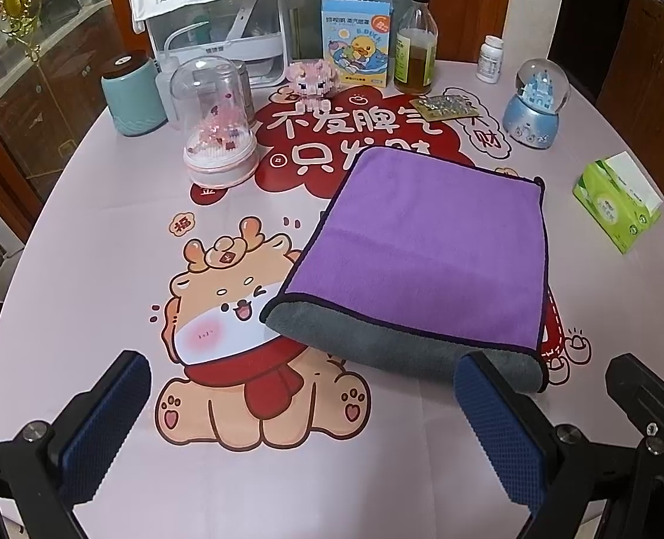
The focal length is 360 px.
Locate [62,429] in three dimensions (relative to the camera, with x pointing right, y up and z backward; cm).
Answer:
(-6.3, -4.0, -6.3)

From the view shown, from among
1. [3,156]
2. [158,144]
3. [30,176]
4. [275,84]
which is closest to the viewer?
[158,144]

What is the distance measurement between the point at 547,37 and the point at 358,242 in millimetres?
791

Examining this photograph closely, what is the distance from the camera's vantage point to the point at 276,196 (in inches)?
18.36

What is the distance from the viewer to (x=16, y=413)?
0.285m

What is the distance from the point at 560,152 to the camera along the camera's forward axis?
0.544 metres

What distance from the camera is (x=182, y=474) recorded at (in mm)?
280

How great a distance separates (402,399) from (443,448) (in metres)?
0.065

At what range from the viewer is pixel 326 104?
0.569 meters

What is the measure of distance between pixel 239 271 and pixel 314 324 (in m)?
0.115

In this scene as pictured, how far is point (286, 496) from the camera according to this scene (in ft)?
0.906

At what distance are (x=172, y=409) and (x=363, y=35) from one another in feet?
2.076

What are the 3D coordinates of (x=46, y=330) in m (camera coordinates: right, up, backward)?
(-0.354, -0.083, -0.348)

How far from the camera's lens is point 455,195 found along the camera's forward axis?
0.464 metres

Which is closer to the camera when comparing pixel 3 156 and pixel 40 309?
pixel 40 309

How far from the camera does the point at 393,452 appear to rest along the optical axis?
29.9cm

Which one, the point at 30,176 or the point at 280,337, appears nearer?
the point at 280,337

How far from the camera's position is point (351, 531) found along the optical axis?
0.850 feet

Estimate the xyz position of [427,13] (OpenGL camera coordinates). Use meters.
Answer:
(0.173, 0.426, -0.487)

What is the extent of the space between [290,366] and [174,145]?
1.359 feet

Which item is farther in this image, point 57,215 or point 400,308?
point 57,215

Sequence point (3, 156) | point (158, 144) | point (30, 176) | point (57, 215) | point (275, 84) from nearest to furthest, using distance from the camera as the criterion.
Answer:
1. point (57, 215)
2. point (158, 144)
3. point (275, 84)
4. point (3, 156)
5. point (30, 176)

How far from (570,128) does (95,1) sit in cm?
111.0
